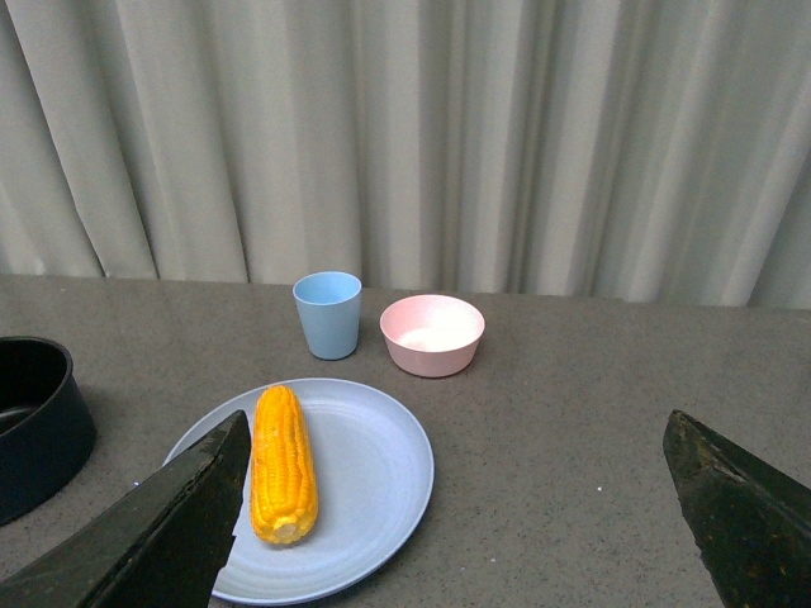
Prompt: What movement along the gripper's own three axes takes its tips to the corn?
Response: Left by 4.0 inches, then down by 9.0 inches, then forward by 7.5 inches.

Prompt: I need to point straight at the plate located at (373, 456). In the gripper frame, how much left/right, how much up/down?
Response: Left by 1.5 inches, then down by 10.7 inches.

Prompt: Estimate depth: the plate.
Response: 17.9 inches.

